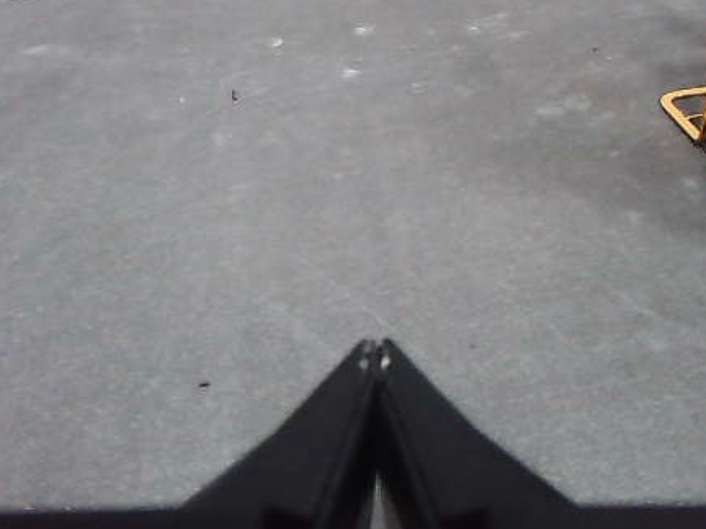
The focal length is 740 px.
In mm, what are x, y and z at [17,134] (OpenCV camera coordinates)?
(-205, -80, 458)

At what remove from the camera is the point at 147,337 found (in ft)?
1.001

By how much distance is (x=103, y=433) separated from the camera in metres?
0.270

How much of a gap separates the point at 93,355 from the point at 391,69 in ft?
0.884

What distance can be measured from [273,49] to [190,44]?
0.223ft

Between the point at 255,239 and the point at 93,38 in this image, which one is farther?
the point at 93,38

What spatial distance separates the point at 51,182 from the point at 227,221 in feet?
0.381

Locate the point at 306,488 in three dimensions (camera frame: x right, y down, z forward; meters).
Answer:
(-0.005, 0.025, 0.084)

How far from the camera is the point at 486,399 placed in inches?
10.31

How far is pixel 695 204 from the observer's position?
1.087 feet

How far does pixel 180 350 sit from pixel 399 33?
1.030ft

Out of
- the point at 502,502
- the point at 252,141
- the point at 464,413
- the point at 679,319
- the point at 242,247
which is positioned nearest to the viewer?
the point at 502,502

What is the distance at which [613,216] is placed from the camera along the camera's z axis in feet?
1.087

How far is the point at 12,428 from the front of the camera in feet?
0.910

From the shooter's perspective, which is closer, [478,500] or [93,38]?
[478,500]

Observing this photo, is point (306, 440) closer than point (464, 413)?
Yes

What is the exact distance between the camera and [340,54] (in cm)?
50.1

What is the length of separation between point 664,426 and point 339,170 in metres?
0.206

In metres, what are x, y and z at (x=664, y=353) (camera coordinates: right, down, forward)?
(0.112, 0.032, 0.268)

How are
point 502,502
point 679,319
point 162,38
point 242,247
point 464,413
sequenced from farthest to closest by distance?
point 162,38 → point 242,247 → point 679,319 → point 464,413 → point 502,502

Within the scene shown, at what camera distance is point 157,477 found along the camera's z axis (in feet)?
0.832

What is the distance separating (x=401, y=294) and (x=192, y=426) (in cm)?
9.7

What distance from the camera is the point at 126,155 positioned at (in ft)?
1.387
